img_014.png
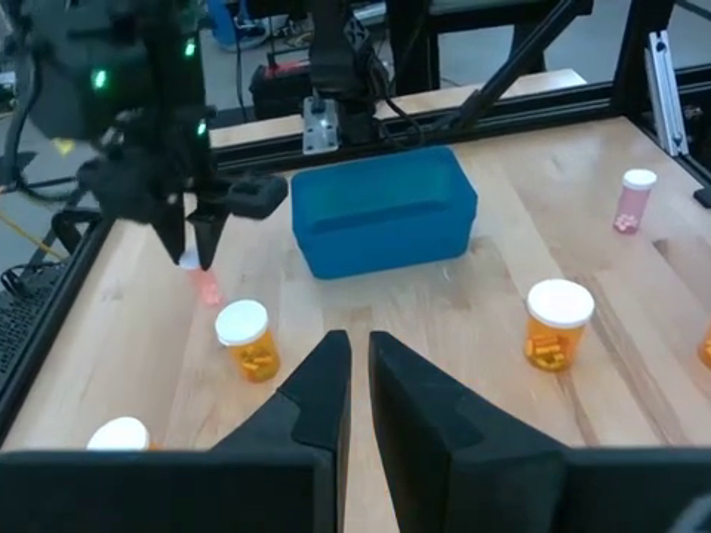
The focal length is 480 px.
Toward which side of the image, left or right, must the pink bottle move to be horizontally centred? right
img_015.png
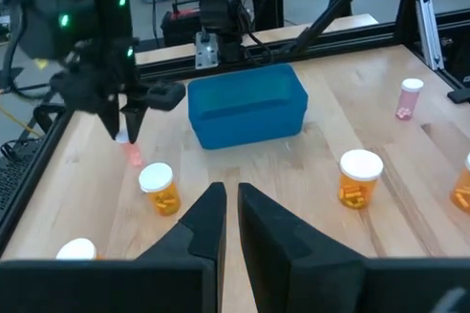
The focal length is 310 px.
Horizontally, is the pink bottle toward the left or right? left
